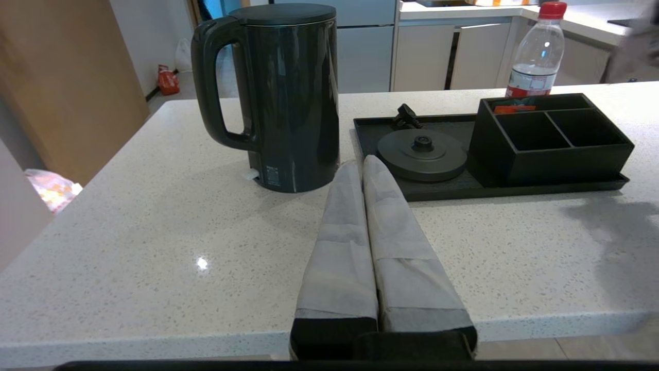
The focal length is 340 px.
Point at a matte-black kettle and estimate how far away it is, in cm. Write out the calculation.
Position in the image: (288, 98)
Opposite edges: (198, 100), (338, 96)
Size in the image = sqrt((338 - 198)**2 + (100 - 96)**2) = 140 px
True size ~ 17.4 cm
Depth = focal length * true size / size in the image = 340 * 17.4 / 140 = 42.3 cm
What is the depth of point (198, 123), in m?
0.676
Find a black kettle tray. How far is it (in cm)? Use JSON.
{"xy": [370, 129], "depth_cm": 63.1}
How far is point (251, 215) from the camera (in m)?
0.441
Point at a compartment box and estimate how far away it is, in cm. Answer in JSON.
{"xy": [551, 139], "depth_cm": 48.1}
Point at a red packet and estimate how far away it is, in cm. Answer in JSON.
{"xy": [515, 108], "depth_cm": 49.7}
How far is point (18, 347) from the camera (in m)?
0.308
